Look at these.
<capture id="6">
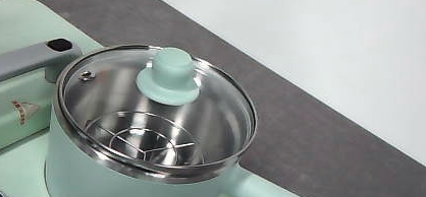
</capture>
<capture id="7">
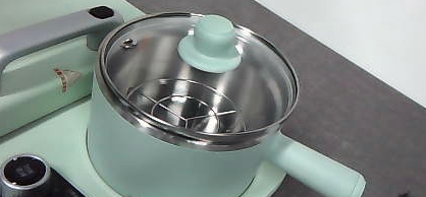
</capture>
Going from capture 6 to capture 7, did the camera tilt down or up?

down

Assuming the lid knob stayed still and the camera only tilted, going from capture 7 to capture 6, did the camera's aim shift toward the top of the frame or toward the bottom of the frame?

toward the top of the frame

